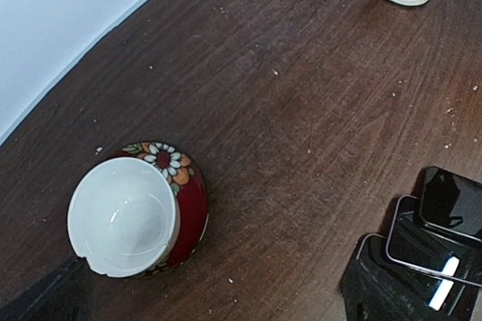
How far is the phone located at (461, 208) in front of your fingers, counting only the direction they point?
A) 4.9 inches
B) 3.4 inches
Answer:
A)
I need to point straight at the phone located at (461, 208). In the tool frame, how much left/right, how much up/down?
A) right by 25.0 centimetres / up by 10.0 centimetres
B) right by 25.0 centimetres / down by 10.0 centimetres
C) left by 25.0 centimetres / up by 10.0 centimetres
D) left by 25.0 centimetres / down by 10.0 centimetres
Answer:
B)
